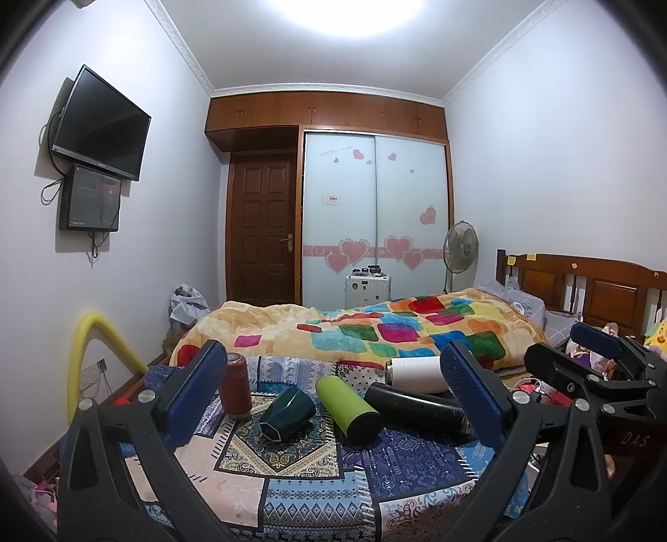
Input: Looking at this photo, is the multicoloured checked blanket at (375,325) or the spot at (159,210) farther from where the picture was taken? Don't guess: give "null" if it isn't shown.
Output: spot at (159,210)
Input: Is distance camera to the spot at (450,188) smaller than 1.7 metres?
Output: No.
